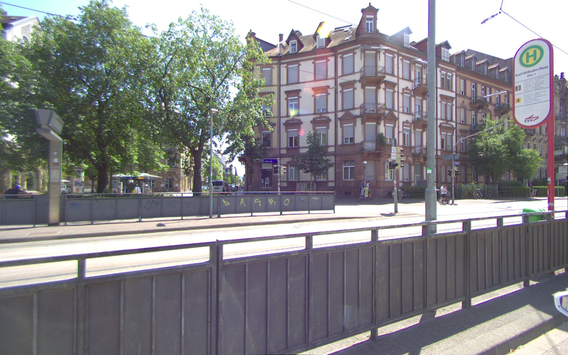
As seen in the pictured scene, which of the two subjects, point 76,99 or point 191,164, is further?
point 191,164

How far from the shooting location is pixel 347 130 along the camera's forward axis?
31.1 metres

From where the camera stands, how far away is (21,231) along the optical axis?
7.84 meters

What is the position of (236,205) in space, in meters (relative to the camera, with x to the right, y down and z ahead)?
(-2.09, 1.04, 12.15)

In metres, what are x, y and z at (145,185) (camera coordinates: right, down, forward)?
(-21.46, 0.89, 44.47)

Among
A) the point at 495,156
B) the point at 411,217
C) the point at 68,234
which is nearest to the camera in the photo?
the point at 68,234

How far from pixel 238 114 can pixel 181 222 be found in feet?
27.6

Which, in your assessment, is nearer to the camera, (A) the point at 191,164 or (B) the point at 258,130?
(A) the point at 191,164

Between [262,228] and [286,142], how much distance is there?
2540 centimetres

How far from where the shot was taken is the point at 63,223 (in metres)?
9.24

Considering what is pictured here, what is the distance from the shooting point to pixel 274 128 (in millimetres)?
34351

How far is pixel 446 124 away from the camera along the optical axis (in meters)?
36.2

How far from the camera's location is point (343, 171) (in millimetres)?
35168

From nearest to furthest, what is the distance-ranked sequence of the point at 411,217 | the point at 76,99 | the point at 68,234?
the point at 68,234, the point at 411,217, the point at 76,99

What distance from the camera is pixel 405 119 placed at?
32.5 meters

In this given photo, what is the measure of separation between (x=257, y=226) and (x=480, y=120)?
3734 centimetres

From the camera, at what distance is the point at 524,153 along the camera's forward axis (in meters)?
32.3

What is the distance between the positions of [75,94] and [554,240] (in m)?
20.1

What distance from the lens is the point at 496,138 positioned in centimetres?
3294

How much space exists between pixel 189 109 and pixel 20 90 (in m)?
9.19

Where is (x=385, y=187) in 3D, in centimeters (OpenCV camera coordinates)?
(1039, 82, 3047)

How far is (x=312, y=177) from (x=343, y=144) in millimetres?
4862

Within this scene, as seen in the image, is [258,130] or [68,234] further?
[258,130]
